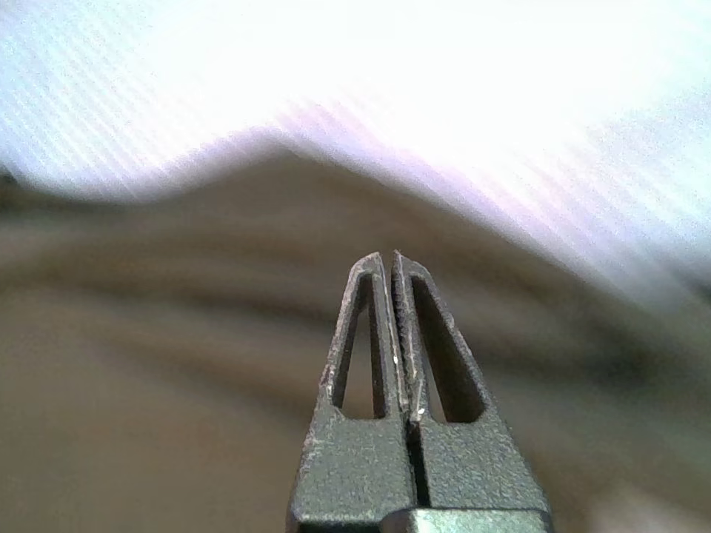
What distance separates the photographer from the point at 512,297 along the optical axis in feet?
0.62

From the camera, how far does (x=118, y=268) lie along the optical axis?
0.784 ft

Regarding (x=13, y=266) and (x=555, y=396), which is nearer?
(x=555, y=396)

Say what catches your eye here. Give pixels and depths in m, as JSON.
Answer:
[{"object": "garment", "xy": [95, 371], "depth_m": 0.245}]

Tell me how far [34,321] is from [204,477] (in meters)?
0.13

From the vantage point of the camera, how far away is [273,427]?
217mm

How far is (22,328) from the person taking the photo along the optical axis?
0.836 feet

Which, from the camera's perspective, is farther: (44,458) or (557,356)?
(44,458)

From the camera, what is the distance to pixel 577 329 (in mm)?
182

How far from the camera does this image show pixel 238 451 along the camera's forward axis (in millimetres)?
224

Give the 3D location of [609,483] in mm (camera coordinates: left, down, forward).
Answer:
(-97, 83, 180)

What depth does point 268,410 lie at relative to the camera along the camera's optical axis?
218 millimetres

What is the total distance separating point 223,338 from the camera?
8.81 inches

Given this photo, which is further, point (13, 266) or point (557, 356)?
point (13, 266)

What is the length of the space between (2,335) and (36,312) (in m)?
0.03

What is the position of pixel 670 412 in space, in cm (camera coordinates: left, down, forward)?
(-11.6, 5.4, 17.4)

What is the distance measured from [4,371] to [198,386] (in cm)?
12.3

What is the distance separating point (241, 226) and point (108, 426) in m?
0.13
